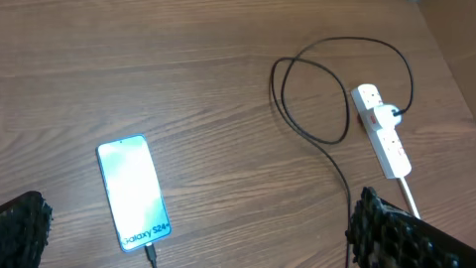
Question: From fingertips to the phone, what's the distance? Tell me briefly.
Answer: Around 414 mm to the phone.

